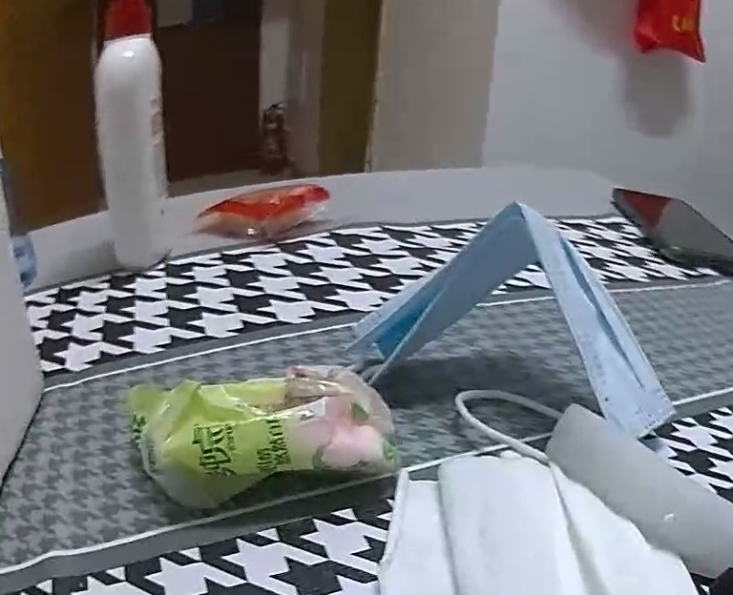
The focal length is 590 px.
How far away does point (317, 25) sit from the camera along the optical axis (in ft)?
9.164

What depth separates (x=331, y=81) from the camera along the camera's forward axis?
2.706 metres

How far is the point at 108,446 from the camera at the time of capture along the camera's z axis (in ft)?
0.666

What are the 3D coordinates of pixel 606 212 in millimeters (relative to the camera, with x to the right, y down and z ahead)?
(203, -83, 483)

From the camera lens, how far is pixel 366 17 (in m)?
2.546

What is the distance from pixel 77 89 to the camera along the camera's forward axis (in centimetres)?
280.7

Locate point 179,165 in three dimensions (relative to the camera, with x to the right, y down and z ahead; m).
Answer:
(-1.229, -0.918, 3.705)

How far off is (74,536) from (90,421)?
2.50 inches

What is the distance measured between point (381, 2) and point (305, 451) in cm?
211.5

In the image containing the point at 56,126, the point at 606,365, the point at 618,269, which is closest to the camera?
the point at 606,365

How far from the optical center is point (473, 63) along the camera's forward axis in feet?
4.560

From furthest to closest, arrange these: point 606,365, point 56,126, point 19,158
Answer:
point 56,126 → point 19,158 → point 606,365

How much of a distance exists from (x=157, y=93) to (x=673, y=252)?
358 mm

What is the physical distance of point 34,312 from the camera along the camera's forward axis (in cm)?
31.7

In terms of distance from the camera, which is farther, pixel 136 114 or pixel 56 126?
pixel 56 126

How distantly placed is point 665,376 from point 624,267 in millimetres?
138

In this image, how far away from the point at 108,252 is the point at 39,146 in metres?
2.060

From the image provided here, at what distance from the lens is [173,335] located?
0.912ft

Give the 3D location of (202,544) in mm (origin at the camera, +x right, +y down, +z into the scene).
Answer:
(-51, 71, 160)

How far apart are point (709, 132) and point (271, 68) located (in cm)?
281.5

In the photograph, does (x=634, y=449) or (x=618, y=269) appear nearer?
(x=634, y=449)

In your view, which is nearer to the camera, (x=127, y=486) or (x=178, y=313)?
(x=127, y=486)

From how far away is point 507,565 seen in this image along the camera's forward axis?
0.467 feet
